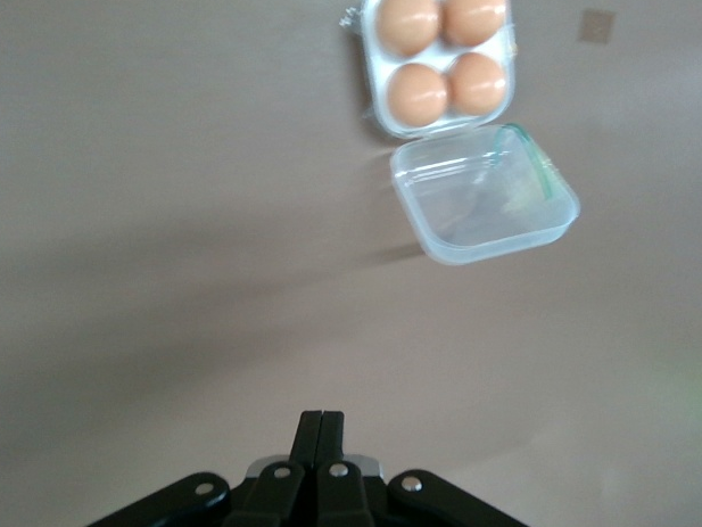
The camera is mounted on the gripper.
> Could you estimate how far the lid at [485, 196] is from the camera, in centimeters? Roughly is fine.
around 37 centimeters
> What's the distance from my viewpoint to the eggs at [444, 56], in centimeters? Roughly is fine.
around 31 centimeters
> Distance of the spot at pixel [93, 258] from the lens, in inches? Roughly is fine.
around 13 inches
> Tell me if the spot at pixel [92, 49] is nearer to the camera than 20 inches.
yep
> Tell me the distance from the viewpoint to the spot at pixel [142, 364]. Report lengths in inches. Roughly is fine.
around 14 inches
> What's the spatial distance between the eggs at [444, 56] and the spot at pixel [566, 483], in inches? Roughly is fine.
around 19 inches
